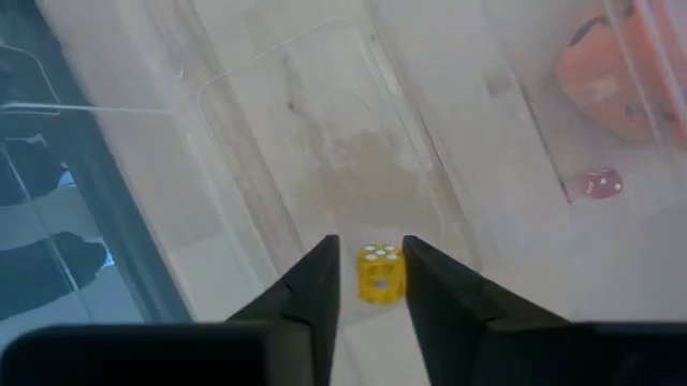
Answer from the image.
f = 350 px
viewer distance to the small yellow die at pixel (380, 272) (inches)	4.2
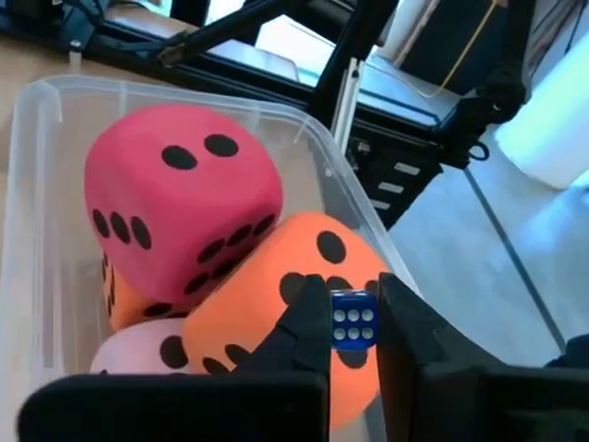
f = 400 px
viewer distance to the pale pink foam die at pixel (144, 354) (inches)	7.9
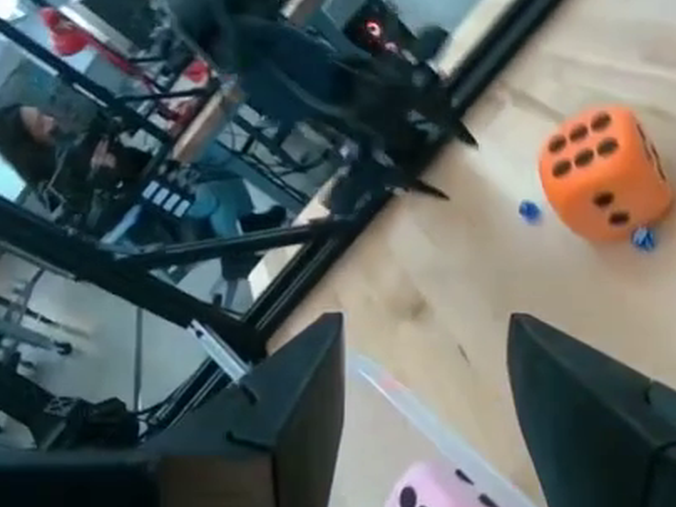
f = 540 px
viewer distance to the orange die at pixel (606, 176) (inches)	15.5
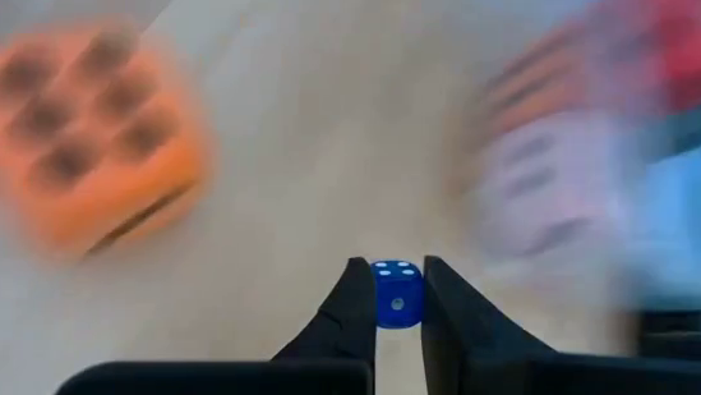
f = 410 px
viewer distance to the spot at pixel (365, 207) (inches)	11.8
